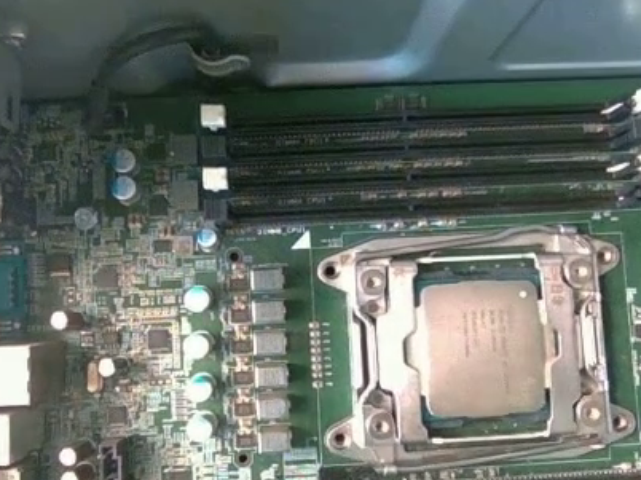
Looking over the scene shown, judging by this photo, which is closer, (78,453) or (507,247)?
(78,453)

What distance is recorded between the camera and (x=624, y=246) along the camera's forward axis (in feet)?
0.72

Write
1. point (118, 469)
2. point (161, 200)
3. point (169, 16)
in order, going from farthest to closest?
point (161, 200)
point (118, 469)
point (169, 16)

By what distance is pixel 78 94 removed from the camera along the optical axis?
0.695 ft

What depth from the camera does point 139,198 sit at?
0.21 meters

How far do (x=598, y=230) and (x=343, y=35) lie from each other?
0.360 ft

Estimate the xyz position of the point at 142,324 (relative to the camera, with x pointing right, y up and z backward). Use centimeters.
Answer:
(-5.9, -2.8, -20.8)

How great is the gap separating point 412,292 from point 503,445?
0.06 metres

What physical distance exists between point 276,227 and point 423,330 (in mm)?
59

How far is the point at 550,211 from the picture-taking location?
8.52 inches

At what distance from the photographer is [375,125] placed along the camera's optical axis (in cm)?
21.7

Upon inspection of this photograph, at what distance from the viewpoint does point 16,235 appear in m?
0.21

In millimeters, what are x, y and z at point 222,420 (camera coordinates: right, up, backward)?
(-32, -59, -206)

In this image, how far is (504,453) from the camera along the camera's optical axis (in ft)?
0.68

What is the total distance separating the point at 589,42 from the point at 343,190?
0.295 feet

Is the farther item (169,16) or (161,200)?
(161,200)

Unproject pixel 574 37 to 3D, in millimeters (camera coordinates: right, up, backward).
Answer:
(78, 62, -195)

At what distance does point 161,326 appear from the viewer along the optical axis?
208 mm

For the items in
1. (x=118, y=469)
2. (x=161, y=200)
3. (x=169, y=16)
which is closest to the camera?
(x=169, y=16)

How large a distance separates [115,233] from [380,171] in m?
0.09

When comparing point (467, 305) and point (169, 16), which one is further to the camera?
point (467, 305)

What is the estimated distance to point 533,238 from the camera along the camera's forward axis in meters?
0.21
